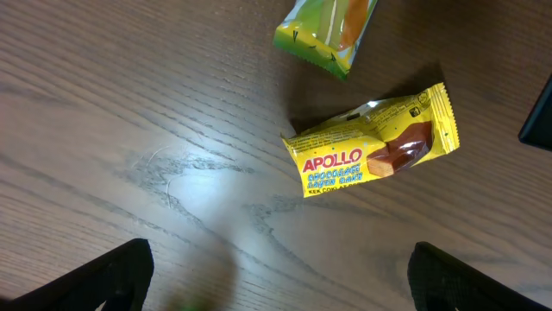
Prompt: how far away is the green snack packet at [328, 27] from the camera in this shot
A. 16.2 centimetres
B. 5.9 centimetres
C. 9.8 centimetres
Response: A

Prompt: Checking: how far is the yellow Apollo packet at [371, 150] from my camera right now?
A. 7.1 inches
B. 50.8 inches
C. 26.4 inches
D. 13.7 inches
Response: A

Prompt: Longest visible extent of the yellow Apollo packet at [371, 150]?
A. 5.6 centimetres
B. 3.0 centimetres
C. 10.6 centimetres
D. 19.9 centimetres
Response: C

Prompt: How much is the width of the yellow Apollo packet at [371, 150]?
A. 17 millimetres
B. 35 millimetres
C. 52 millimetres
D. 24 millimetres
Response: C

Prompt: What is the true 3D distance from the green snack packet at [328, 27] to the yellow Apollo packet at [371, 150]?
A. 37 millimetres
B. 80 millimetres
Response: B

